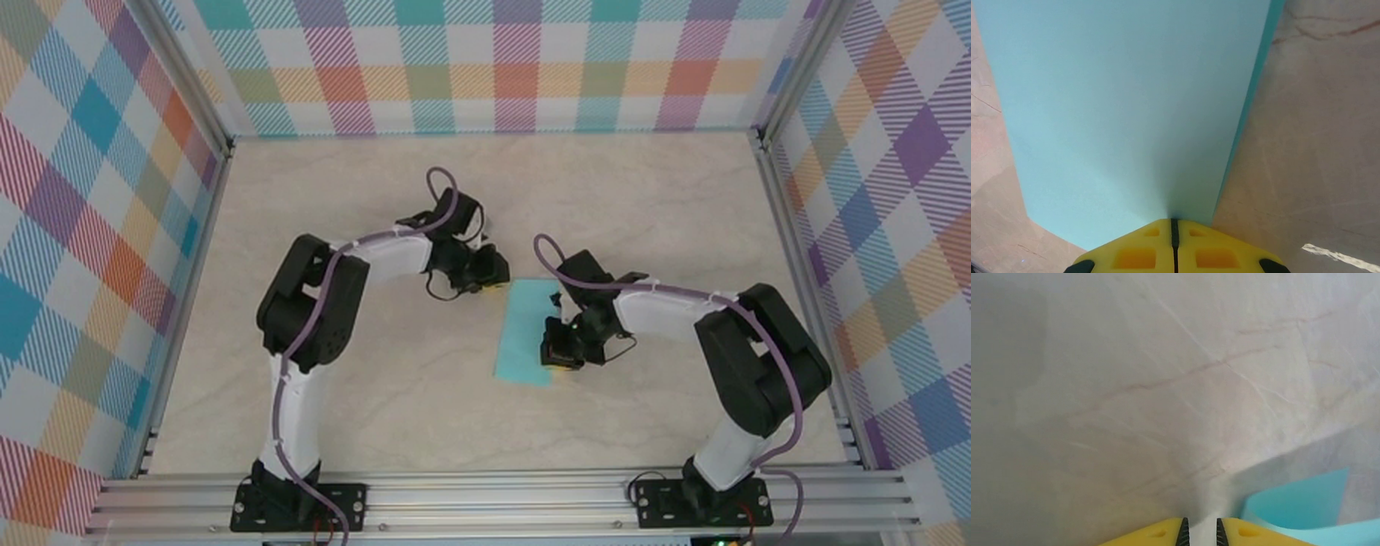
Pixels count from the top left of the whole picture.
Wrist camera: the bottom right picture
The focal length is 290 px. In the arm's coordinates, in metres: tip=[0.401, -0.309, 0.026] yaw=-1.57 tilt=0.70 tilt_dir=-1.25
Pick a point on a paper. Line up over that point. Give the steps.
Paper: at (1313, 511)
Spot straight below the gripper: (1193, 526)
Error right in the picture ≈ 0.076 m
Error up in the picture ≈ -0.023 m (measured in the arm's xy plane; from this camera angle, the point appears above the landing spot)
Picture right, in the arm's axes = (cos(yaw), sin(yaw)) = (cos(-1.57), sin(-1.57)) = (0.001, -1.000)
Picture up, in the arm's axes = (-sin(yaw), cos(yaw)) = (1.000, 0.001)
Move = error right × picture right + error up × picture up = 0.076 × (0.001, -1.000) + (-0.023) × (1.000, 0.001) = (-0.023, -0.076) m
Goal = tip + move = (0.401, -0.309) + (-0.023, -0.076) = (0.378, -0.385) m
Distance to move = √((-0.023)² + (-0.076)²) = 0.079 m
Lined up before the move (within 0.02 m)? 0.079 ≥ 0.02, so no
